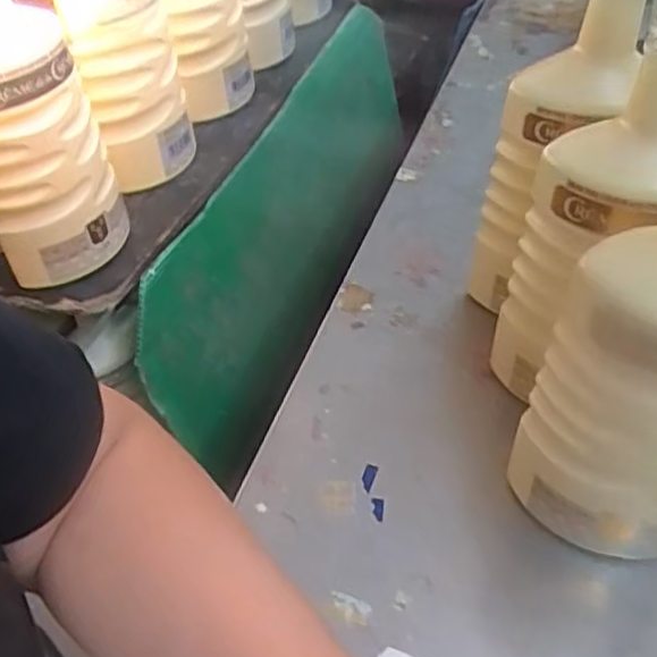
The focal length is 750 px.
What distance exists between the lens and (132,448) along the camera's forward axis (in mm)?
330

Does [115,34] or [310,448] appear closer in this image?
[310,448]

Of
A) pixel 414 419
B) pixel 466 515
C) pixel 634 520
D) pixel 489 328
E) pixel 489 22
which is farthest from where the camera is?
pixel 489 22

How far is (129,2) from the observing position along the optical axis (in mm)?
527

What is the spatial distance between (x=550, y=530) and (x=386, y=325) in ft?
0.596

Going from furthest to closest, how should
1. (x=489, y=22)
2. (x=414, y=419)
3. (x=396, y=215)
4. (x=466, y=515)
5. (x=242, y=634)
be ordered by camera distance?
(x=489, y=22) → (x=396, y=215) → (x=414, y=419) → (x=466, y=515) → (x=242, y=634)

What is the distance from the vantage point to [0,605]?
0.928ft

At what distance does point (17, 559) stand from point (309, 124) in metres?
0.560

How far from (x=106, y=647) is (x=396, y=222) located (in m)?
0.404

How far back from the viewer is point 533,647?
14.99 inches

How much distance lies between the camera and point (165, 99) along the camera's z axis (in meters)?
0.581

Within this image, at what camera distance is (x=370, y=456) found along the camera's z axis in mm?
460

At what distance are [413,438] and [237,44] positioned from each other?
1.284ft

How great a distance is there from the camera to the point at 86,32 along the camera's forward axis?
51.2 cm

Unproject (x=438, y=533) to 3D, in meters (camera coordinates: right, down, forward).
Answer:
(0.062, 0.115, 0.425)

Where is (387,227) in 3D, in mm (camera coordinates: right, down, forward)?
(48, -82, 605)

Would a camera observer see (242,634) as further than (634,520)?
No

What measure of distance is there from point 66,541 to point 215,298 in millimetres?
347

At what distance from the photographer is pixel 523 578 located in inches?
16.06

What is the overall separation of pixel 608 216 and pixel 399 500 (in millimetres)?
194

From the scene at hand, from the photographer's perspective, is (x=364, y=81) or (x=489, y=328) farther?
(x=364, y=81)

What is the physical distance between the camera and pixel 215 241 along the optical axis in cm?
63.1

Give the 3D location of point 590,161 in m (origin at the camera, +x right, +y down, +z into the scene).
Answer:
(0.134, -0.085, 0.386)
